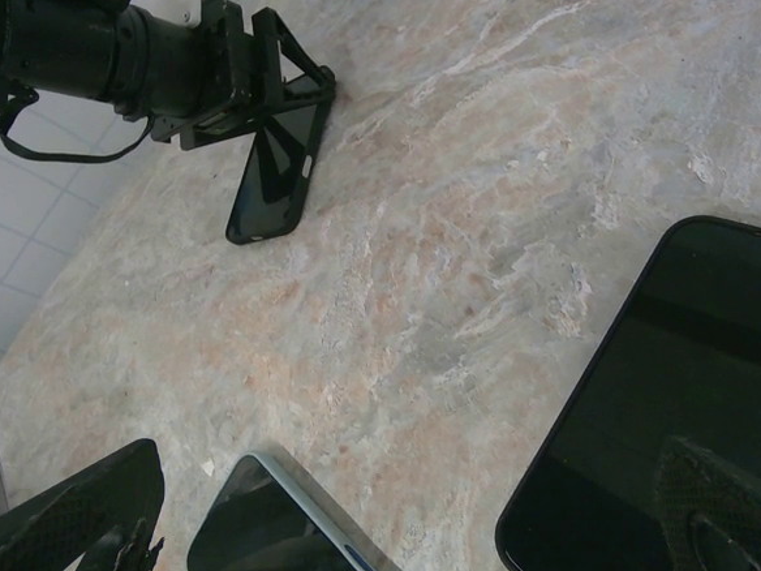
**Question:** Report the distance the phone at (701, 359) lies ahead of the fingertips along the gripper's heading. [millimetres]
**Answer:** Approximately 75 mm.

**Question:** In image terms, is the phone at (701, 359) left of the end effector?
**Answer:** Nope.

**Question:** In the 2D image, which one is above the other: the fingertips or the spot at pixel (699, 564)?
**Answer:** The fingertips.

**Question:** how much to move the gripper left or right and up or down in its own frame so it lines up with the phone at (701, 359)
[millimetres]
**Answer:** 101 mm to the right, then 27 mm down.

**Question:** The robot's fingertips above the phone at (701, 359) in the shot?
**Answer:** Nope.

